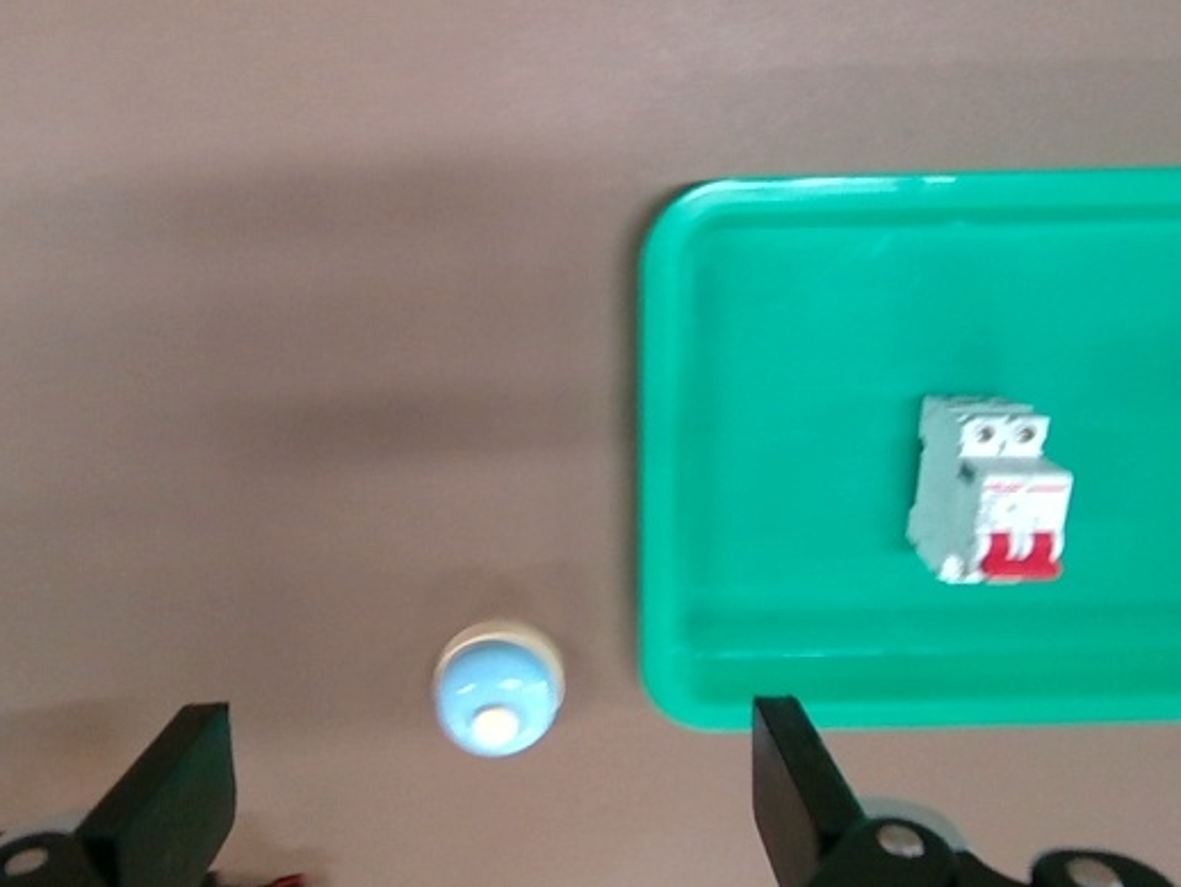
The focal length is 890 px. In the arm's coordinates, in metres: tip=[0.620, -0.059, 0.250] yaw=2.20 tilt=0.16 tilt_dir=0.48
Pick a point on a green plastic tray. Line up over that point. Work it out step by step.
Green plastic tray: pixel (774, 527)
Going straight down, the gripper lands at: (533, 374)
Gap right in the picture ≈ 0.116 m
Gap up in the picture ≈ -0.079 m
Picture right, in the arm's axes = (cos(yaw), sin(yaw)) = (cos(2.20), sin(2.20)) = (-0.589, 0.808)
Picture up, in the arm's axes = (-sin(yaw), cos(yaw)) = (-0.808, -0.589)
Move = gap right × picture right + gap up × picture up = 0.116 × (-0.589, 0.808) + (-0.079) × (-0.808, -0.589) = (-0.004, 0.140) m
New position = tip + move = (0.620, -0.059) + (-0.004, 0.140) = (0.616, 0.081) m
Length of the move = √((-0.004)² + 0.140²) = 0.140 m
Already lined up (within 0.02 m)? 0.140 ≥ 0.02, so no
